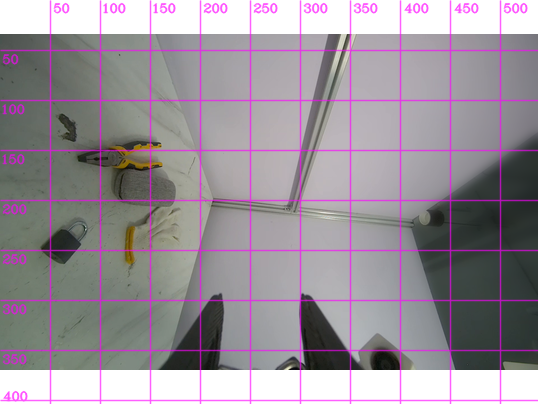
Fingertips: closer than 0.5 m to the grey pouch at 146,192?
yes

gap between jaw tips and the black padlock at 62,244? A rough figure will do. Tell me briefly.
The fingertips are 0.29 m from the black padlock at 62,244.

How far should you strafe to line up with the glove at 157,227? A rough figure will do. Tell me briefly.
0.24 m to the left or so.

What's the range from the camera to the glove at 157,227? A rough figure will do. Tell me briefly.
It's 0.44 m away.

